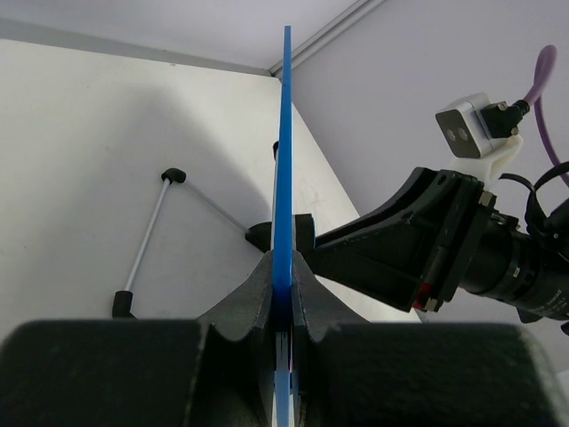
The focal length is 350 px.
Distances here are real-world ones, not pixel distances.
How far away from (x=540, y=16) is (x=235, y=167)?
66.3 cm

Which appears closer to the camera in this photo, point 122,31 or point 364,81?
point 122,31

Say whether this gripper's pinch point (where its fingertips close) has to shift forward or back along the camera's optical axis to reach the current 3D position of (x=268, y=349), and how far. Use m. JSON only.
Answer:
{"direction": "back", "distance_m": 0.067}

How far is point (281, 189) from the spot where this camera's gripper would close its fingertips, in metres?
0.034

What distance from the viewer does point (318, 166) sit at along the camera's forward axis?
0.732m

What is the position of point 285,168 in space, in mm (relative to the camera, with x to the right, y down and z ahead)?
(0, -20, 141)

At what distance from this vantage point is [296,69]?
2.647ft

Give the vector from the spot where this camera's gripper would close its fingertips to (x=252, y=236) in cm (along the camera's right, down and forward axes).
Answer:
(-3.5, 0.1, 22.6)

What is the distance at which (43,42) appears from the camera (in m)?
0.282

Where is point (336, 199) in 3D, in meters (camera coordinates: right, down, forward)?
(0.104, -0.040, 0.727)

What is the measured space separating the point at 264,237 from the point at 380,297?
167 mm

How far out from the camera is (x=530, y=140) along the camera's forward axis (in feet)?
2.348

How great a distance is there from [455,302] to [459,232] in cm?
75.9

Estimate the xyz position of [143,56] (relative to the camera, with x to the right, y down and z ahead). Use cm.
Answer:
(-16.2, -18.5, 39.3)

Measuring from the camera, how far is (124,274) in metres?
0.235

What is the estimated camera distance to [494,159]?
0.238 metres

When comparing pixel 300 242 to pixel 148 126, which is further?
pixel 148 126

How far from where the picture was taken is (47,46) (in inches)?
10.64

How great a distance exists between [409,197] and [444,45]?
59.4 centimetres

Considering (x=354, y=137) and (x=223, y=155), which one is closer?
(x=223, y=155)

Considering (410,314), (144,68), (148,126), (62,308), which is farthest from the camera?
(410,314)

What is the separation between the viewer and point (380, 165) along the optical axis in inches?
32.34

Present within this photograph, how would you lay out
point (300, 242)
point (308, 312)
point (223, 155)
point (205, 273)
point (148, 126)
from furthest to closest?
point (223, 155) → point (148, 126) → point (205, 273) → point (300, 242) → point (308, 312)

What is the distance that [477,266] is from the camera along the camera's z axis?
0.239 m

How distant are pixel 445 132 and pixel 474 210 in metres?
0.078

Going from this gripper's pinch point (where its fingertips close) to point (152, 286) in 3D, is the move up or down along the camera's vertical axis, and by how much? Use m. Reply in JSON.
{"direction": "down", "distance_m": 0.032}

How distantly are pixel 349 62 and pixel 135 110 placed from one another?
0.581 meters
